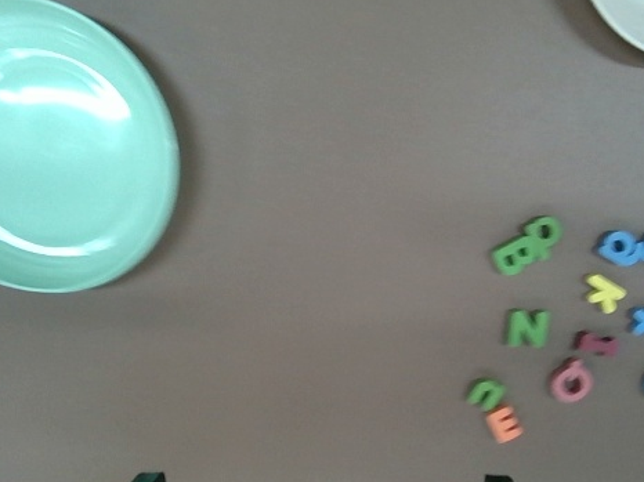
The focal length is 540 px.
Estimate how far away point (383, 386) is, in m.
0.459
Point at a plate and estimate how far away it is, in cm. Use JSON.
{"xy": [44, 148], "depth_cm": 38.7}
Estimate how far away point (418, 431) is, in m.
0.473
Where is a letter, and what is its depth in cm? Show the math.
Pixel: (524, 325)
Edges: (507, 327), (547, 329)
Size in pixels = √((547 - 507)² + (329 - 327)²) = 40 px
True size ≈ 3.4 cm
Depth = focal length · true size / size in pixels = 540 · 3.4 / 40 = 45.9 cm
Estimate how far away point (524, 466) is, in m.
0.489
